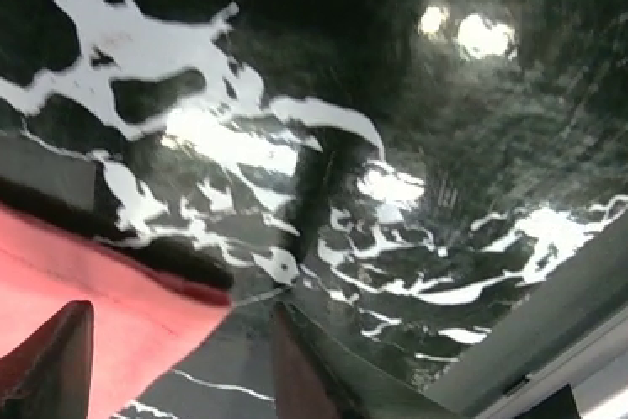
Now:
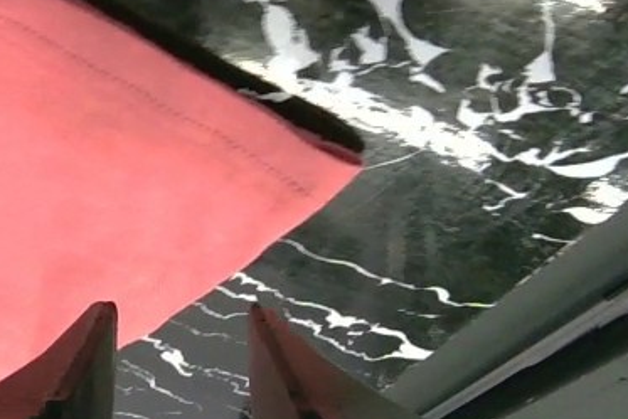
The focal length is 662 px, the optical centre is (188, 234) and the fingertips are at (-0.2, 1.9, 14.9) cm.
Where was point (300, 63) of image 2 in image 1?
[149, 213]
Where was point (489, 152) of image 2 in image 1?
[355, 285]
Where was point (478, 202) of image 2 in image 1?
[356, 329]
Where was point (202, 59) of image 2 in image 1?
[49, 213]
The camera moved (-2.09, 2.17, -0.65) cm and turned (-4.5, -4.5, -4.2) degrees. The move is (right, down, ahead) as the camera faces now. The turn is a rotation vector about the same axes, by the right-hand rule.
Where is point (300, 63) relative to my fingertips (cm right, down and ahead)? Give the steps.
Same point in image 1: (149, 213)
Lens distortion: small
With the camera's turn undone = (149, 213) rotated by (4.5, 4.5, 4.2) degrees = (205, 160)
Parallax in y = 160 - 63 = 97 px
Pixels from centre = 160 - 234 = -74 px
Depth = (focal length * move down - pixels from centre * move ahead) / parallax = (662 * 2.17 - (-74) * (-0.65)) / 97 = (1436.54 - 48.1) / 97 = 1388.44 / 97 = 14.3 cm
Right of the camera = (x - centre x) * depth / focal length = (300 - 188) * 14.3 / 662 = 2.4 cm
Down from the camera = (y - centre y) * depth / focal length = (63 - 234) * 14.3 / 662 = -3.7 cm
Offset = (right, down, depth) - fingertips = (2.4, -3.7, 14.3) - (-0.2, 1.9, 14.9) = (2.6, -5.6, -0.6) cm
Between the fingers? no
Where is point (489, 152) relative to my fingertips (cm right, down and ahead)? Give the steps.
Same point in image 1: (355, 285)
Lens distortion: small
With the camera's turn undone = (355, 285) rotated by (4.5, 4.5, 4.2) degrees = (408, 248)
Parallax in y = 248 - 152 = 96 px
Pixels from centre = 248 - 234 = 14 px
Depth = (focal length * move down - pixels from centre * move ahead) / parallax = (662 * 2.17 - 14 * (-0.65)) / 96 = (1436.54 - (-9.1)) / 96 = 1445.64 / 96 = 15.1 cm
Right of the camera = (x - centre x) * depth / focal length = (489 - 188) * 15.1 / 662 = 6.9 cm
Down from the camera = (y - centre y) * depth / focal length = (152 - 234) * 15.1 / 662 = -1.9 cm
Offset = (right, down, depth) - fingertips = (6.9, -1.9, 15.1) - (-0.2, 1.9, 14.9) = (7.1, -3.8, 0.2) cm
Between the fingers? no
